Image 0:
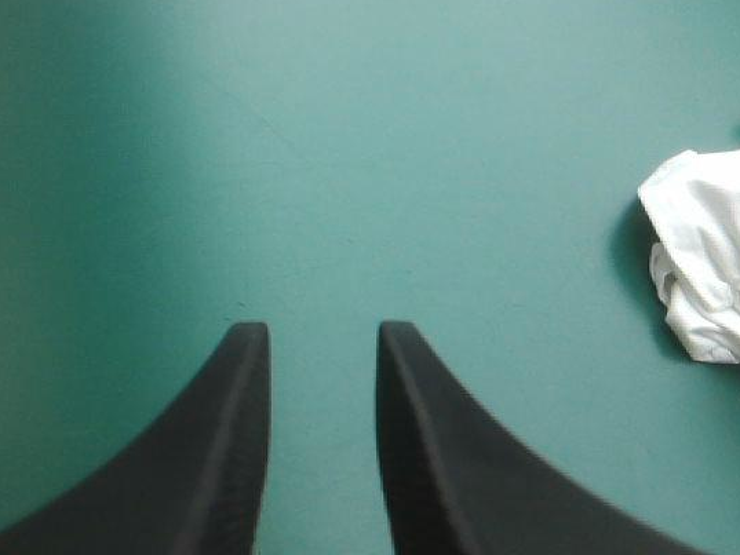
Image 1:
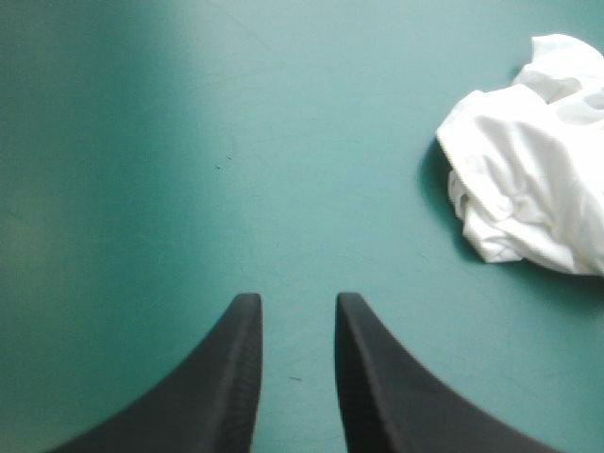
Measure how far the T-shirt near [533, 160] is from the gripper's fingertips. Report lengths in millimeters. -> 300 millimeters
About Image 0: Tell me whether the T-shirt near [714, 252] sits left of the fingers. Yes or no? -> no
